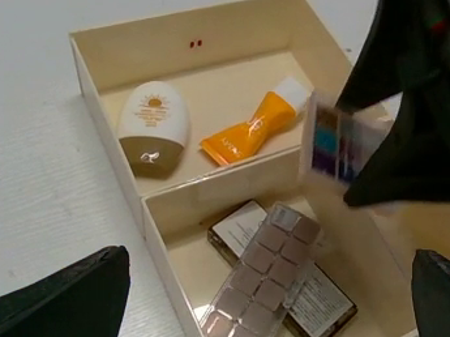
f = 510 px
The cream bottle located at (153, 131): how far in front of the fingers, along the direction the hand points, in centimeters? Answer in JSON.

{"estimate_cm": 23.8}

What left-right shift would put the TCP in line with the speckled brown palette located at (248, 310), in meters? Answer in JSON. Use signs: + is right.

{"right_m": -0.023}

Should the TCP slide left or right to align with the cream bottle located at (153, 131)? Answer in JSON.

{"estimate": "left"}

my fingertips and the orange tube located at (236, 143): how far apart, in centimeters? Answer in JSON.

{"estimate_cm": 31.5}

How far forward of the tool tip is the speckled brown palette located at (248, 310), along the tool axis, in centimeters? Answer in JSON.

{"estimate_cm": 9.3}

